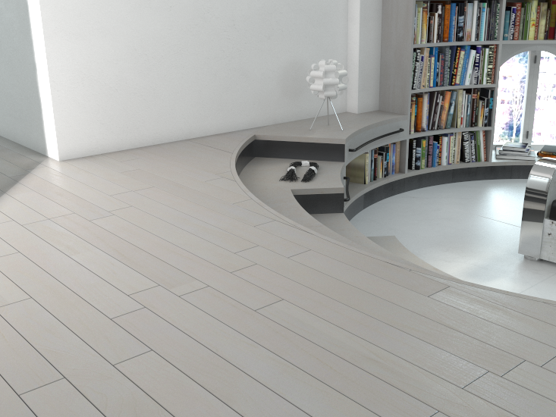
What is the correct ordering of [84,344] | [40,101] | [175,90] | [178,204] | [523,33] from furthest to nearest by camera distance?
1. [523,33]
2. [175,90]
3. [40,101]
4. [178,204]
5. [84,344]

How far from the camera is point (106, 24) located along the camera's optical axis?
14.3 ft

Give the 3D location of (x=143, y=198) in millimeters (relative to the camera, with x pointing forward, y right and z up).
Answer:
(3566, -703, 53)

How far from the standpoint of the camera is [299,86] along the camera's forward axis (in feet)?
18.1

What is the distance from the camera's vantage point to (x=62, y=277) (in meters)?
2.61

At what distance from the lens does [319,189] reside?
4.31 meters

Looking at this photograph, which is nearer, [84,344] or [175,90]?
[84,344]

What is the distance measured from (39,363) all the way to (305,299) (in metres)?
0.89

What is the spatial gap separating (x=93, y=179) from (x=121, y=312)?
70.3 inches

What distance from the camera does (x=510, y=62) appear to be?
2198 cm

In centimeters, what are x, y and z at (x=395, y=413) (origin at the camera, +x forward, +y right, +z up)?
(173, 31, -53)

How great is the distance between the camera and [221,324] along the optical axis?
7.27ft

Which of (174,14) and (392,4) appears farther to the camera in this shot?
(392,4)

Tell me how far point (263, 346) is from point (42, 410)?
651mm

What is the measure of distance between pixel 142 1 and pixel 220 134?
1106mm

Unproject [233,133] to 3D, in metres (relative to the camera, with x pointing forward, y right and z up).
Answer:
(5.10, -0.34, 0.56)

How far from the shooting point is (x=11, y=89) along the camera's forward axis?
4.73 m

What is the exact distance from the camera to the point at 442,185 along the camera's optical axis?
6159mm

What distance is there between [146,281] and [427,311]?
3.44ft

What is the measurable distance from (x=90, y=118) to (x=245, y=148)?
42.2 inches

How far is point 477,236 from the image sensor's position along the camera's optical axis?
489 cm

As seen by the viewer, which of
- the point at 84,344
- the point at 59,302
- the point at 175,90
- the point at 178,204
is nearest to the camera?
the point at 84,344
